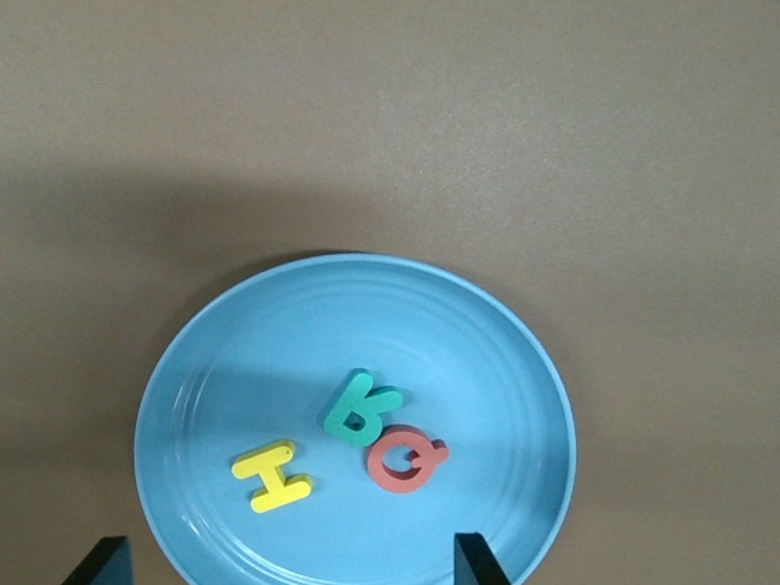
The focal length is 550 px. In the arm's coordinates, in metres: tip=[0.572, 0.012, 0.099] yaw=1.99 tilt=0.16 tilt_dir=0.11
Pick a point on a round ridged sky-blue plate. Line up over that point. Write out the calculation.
Round ridged sky-blue plate: pixel (200, 424)
Spot straight below the gripper: (314, 414)
Error right in the image ≈ -0.053 m
Error up in the image ≈ -0.004 m
Image right, in the arm's axes = (cos(yaw), sin(yaw)) = (cos(1.99), sin(1.99)) = (-0.407, 0.913)
Image up, in the arm's axes = (-sin(yaw), cos(yaw)) = (-0.913, -0.407)
Move = error right × image right + error up × image up = -0.053 × (-0.407, 0.913) + (-0.004) × (-0.913, -0.407) = (0.025, -0.047) m
New position = tip + move = (0.572, 0.012) + (0.025, -0.047) = (0.597, -0.035) m
Length of the move = √(0.025² + (-0.047)²) = 0.053 m
Lined up already (within 0.02 m)? 0.053 ≥ 0.02, so no
